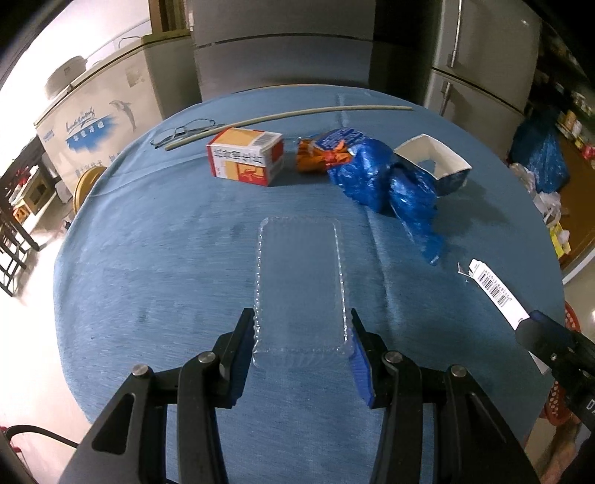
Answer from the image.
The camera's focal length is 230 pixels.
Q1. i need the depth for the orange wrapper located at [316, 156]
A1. 24.6 centimetres

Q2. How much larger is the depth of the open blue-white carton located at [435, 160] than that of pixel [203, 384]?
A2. 10.5 centimetres

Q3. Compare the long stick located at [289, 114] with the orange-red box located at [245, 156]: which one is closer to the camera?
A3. the orange-red box

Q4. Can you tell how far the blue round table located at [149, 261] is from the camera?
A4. 19.4 centimetres

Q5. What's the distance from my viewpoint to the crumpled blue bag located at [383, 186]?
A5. 18.8 centimetres

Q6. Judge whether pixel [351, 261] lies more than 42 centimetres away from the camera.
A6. no

